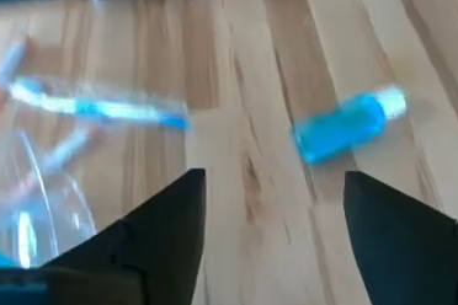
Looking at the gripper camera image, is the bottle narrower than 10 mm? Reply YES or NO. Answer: NO
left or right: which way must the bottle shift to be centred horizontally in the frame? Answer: left
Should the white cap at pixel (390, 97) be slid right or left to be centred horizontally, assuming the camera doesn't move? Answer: left
